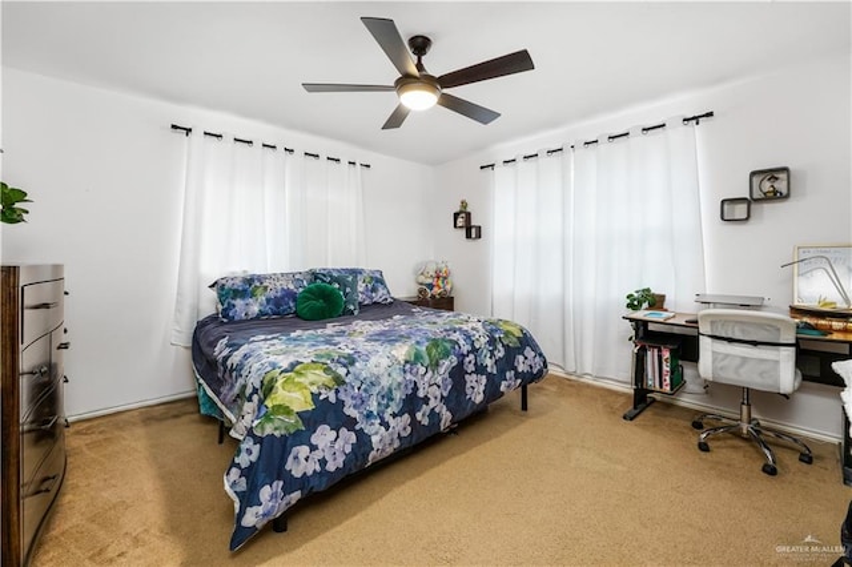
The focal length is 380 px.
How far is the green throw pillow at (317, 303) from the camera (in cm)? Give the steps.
Opposite edges: (295, 302), (344, 302)
Real size ≈ 39.0 cm
Apparent size = 344 − 295 = 49 px
Depth = focal length × real size ÷ apparent size = 380 × 39.0 ÷ 49 = 302.4 cm
